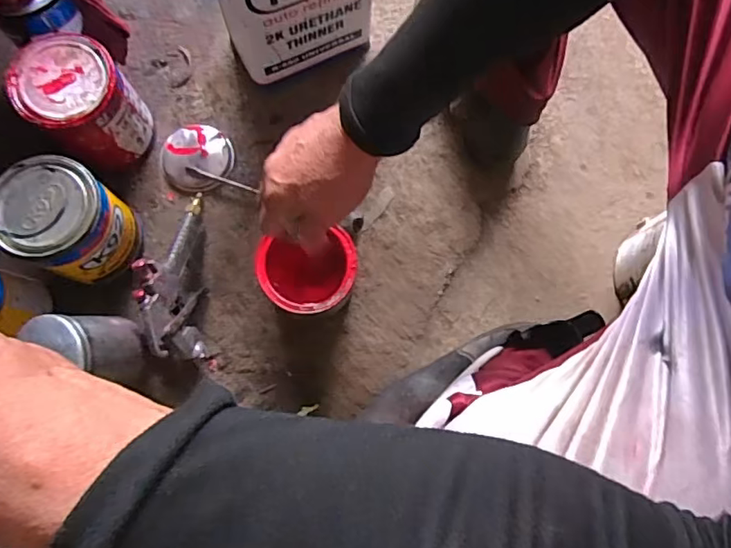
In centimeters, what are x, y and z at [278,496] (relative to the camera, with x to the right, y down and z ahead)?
(-2.4, 6.0, 15.0)

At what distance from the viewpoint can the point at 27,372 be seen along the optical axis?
147mm

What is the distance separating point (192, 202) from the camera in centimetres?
66.7

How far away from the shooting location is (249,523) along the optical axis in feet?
0.467

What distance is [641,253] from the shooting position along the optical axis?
24.19 inches

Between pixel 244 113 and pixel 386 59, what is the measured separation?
39.7 centimetres

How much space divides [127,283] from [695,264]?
1.925 ft

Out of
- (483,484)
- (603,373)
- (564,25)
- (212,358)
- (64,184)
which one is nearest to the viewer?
(483,484)

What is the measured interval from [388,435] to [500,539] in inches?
1.87

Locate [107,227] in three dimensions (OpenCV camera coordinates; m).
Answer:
(-0.264, -0.048, 0.560)

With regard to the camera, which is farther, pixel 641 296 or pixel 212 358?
pixel 212 358

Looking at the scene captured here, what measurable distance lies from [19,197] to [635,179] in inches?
28.14

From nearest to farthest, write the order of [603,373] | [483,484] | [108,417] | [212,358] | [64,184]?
[108,417] < [483,484] < [603,373] < [64,184] < [212,358]

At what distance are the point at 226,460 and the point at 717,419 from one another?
24.9 centimetres

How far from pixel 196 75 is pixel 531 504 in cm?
68.6

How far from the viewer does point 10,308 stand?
0.556m

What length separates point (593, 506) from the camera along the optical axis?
0.177m

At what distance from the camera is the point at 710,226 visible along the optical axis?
32.4 cm

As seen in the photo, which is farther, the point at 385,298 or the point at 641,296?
the point at 385,298

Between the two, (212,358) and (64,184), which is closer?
(64,184)

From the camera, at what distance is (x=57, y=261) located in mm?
535

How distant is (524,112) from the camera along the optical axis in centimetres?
56.3

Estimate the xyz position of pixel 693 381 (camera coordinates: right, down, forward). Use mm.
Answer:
(174, 57, 288)
